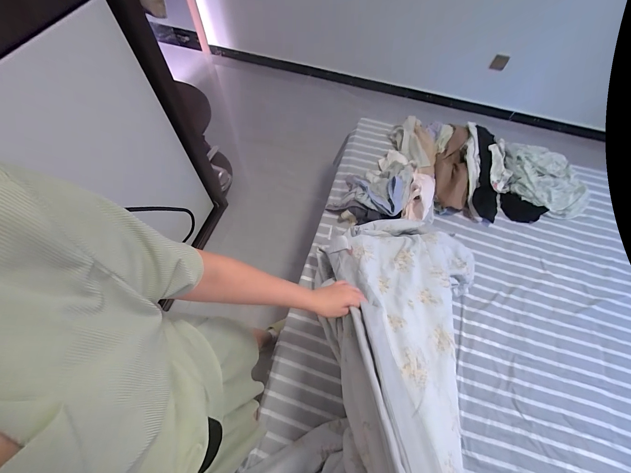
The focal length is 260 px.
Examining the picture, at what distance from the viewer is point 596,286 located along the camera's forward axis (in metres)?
0.92

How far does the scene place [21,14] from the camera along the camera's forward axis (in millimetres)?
631

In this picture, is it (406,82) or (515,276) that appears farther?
(406,82)

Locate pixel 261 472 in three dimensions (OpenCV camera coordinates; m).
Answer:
(-0.129, 0.562, 0.630)

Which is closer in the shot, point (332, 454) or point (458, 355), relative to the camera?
point (332, 454)

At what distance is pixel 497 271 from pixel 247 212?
142.3 cm

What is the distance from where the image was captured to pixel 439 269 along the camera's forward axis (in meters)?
0.72

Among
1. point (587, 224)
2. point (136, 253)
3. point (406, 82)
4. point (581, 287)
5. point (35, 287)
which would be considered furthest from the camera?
point (406, 82)

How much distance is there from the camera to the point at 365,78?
1.95 meters

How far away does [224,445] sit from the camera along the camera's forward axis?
41.9cm

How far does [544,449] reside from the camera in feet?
2.34

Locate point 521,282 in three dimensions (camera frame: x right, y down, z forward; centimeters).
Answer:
(71.3, 15.8, 91.8)

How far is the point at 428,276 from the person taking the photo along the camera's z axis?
703 mm

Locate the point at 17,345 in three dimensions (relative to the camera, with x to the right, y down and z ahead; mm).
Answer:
(-174, 64, 155)

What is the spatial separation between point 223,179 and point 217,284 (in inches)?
48.37

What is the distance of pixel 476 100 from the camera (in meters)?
2.09

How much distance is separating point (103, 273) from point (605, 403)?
1.25 m

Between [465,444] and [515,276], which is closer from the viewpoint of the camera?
[465,444]

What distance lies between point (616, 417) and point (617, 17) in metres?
2.08

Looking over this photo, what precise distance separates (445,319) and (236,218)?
1.48 m

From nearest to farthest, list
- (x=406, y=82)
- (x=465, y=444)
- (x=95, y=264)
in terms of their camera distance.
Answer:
1. (x=95, y=264)
2. (x=465, y=444)
3. (x=406, y=82)

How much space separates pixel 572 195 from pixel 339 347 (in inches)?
43.38

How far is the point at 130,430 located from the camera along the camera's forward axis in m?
0.21
